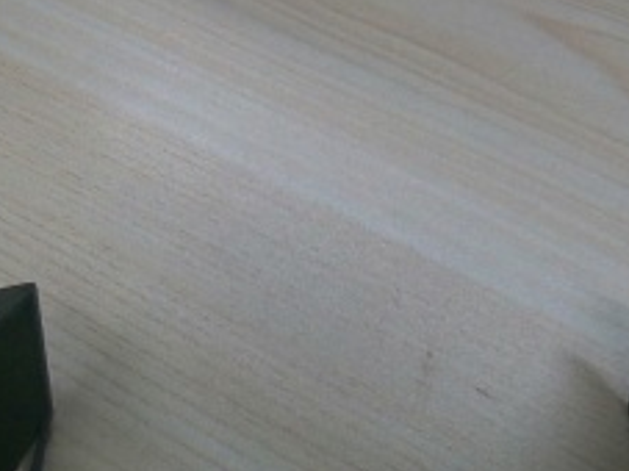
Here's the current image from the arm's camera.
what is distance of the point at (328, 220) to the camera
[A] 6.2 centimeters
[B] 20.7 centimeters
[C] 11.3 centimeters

[C]

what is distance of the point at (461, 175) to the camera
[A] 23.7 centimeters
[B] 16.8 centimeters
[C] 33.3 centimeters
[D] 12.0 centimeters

[D]

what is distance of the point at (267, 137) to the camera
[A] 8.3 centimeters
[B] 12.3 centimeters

[B]

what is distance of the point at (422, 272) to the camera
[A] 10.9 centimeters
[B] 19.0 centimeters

[A]

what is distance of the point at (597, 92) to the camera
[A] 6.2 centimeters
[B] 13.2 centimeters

[B]

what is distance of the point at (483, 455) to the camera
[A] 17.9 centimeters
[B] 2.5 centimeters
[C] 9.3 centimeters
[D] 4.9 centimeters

[C]

